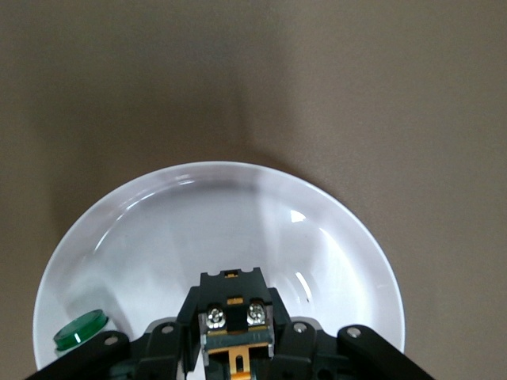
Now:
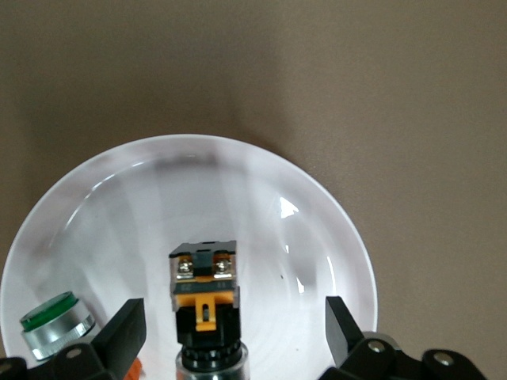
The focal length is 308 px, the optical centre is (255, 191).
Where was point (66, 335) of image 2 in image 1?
hidden
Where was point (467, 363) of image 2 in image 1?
on the gripper
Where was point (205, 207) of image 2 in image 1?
[227, 228]
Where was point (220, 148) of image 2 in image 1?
[243, 173]
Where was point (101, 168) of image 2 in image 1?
[129, 193]
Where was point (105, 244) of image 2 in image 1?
[132, 263]
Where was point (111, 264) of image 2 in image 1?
[137, 282]
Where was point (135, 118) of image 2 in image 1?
[160, 143]
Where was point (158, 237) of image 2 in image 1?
[183, 256]
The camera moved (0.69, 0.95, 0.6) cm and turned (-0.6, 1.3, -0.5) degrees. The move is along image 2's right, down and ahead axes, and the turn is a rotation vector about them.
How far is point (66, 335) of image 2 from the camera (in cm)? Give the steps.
In image 1: hidden, so can't triangulate
Depth by eye ≈ 14.0 cm
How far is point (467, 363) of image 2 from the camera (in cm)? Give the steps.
In image 1: it moves with the camera, so can't triangulate
Depth by eye ≈ 9.4 cm
